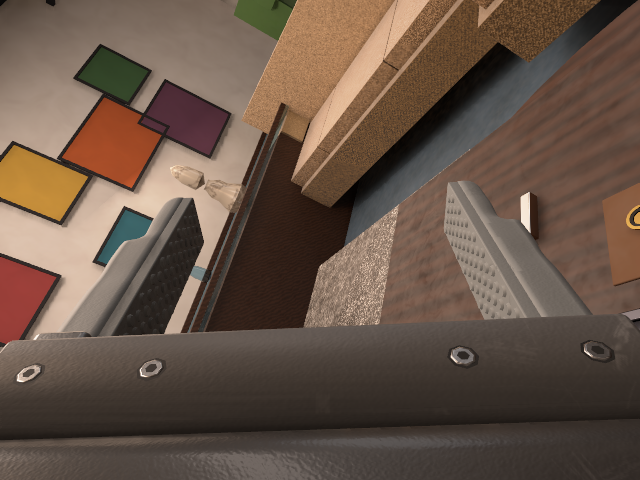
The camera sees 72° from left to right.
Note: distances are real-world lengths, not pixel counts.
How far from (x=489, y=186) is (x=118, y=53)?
5382mm

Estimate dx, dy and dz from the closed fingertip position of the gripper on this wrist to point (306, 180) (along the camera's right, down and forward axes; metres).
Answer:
(-0.119, -0.513, 3.702)

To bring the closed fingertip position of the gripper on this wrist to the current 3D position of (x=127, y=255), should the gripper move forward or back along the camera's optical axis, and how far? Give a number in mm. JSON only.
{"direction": "back", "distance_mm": 37}

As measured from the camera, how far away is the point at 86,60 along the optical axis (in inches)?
194.52

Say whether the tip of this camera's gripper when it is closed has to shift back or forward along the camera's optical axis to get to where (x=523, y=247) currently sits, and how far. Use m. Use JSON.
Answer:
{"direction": "back", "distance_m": 0.047}

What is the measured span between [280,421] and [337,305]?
83.59 inches

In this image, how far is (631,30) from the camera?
2.384ft

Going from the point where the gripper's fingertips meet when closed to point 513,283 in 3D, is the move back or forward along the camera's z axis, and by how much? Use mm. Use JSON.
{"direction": "back", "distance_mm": 58}

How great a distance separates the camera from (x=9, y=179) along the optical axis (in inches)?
160.52

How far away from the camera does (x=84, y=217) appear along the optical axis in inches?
168.27

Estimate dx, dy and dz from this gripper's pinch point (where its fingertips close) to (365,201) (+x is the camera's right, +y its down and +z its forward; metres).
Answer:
(0.401, -0.330, 3.718)

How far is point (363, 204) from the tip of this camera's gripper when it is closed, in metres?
3.765

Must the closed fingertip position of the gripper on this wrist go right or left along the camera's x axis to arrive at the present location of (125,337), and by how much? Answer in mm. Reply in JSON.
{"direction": "left", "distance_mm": 35}

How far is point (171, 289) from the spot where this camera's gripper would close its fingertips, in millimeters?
60

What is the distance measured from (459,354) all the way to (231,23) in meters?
6.907

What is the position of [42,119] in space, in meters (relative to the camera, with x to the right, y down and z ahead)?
(-2.815, -1.223, 4.466)

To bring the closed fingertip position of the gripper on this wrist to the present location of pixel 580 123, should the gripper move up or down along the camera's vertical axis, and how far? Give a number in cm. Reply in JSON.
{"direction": "up", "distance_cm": 18.7}

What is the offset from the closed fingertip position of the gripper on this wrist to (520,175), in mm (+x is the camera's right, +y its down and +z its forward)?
(378, -112, 668)

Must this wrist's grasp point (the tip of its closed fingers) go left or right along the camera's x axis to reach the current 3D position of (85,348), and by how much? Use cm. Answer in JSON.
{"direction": "left", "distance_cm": 4.2}

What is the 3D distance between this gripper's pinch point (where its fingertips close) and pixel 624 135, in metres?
0.679
